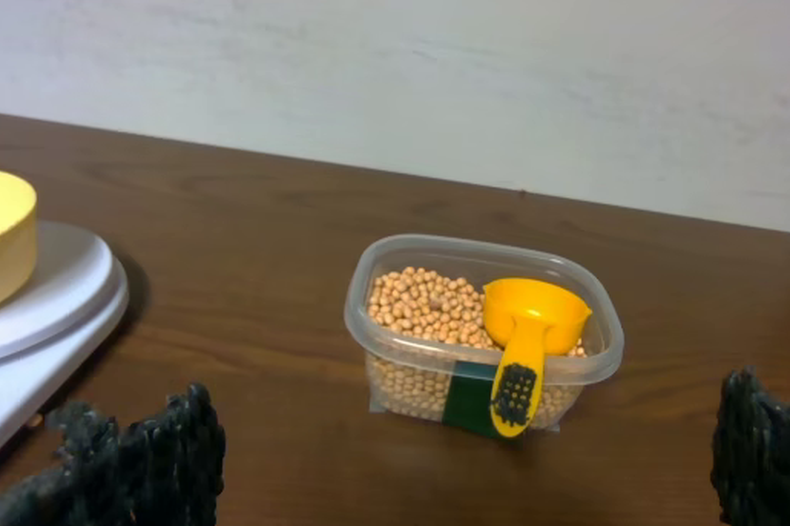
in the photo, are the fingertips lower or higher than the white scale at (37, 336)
Lower.
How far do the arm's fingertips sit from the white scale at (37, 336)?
28.2 centimeters.
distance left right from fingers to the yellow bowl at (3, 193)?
Left: 27.8 centimeters.
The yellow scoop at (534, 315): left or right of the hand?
Right.
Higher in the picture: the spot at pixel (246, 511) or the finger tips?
The finger tips.
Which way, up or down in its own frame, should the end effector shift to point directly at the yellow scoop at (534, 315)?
Down.
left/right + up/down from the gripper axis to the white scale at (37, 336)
Left: 22.6 centimeters, down: 7.7 centimeters.
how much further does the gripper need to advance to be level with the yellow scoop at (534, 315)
18.6 centimeters.
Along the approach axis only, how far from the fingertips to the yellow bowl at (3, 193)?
21.6 centimeters.
